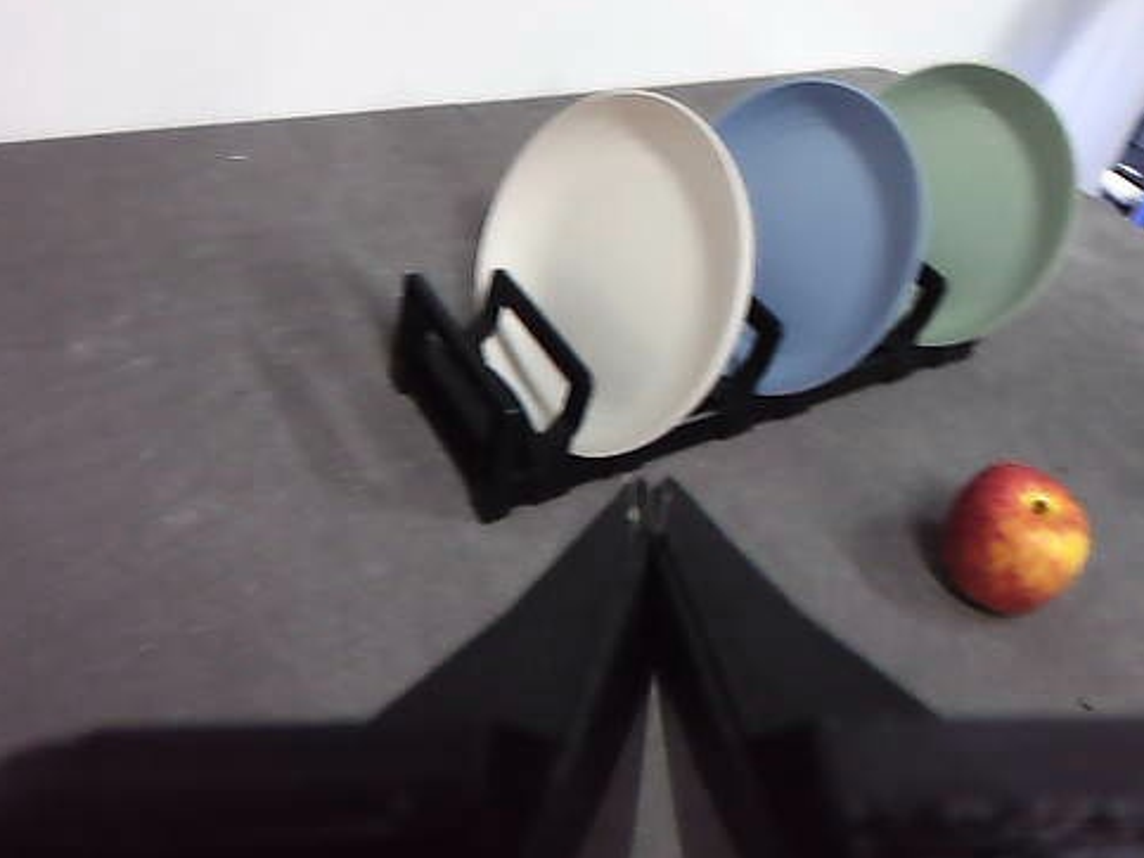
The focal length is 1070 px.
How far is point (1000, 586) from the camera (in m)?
0.563
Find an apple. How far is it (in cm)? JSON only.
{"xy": [1019, 532], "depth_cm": 55.6}
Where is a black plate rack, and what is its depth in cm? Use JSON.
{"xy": [515, 463], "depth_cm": 55.9}
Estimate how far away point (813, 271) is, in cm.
66.3
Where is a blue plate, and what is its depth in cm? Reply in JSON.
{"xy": [825, 159], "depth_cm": 67.4}
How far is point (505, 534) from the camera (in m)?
0.555
